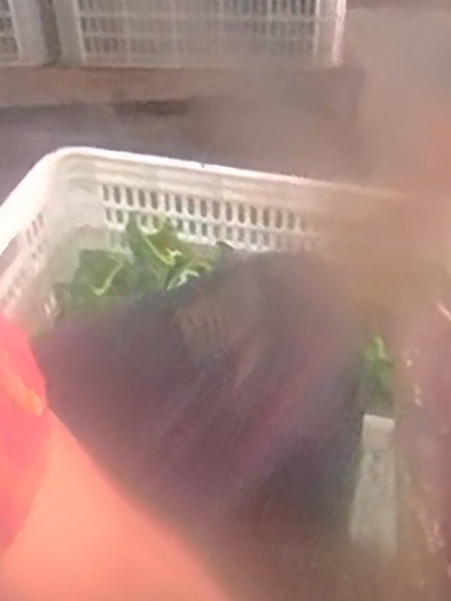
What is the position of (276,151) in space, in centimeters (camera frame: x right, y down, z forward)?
(9.6, -27.7, 145.4)

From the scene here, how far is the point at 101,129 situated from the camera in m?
1.402

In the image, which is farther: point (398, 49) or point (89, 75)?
point (398, 49)

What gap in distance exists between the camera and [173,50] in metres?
1.353

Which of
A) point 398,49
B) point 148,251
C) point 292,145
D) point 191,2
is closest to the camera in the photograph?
point 148,251

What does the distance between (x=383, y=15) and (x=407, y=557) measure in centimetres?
166.2

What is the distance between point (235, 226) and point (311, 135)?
533mm

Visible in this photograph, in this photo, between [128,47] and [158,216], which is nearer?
[158,216]

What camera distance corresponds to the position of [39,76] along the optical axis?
1368mm

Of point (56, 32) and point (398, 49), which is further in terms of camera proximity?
point (398, 49)

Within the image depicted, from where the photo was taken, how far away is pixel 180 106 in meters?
1.416

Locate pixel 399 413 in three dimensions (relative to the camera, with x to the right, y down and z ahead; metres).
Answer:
(0.134, 0.087, 0.596)

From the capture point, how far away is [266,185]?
95.3 cm

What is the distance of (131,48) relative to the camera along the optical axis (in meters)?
1.345

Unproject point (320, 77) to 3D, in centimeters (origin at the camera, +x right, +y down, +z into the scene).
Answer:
(17.1, -40.1, 140.4)

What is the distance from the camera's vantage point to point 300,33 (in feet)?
4.415

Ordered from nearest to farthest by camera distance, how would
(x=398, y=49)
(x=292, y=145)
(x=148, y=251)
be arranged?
(x=148, y=251)
(x=292, y=145)
(x=398, y=49)

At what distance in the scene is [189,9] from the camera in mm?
1317

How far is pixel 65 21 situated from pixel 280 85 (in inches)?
14.88

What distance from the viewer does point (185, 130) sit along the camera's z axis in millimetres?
1440

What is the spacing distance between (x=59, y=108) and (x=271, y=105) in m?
0.373

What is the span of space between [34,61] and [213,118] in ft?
1.049

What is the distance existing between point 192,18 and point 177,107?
0.522ft
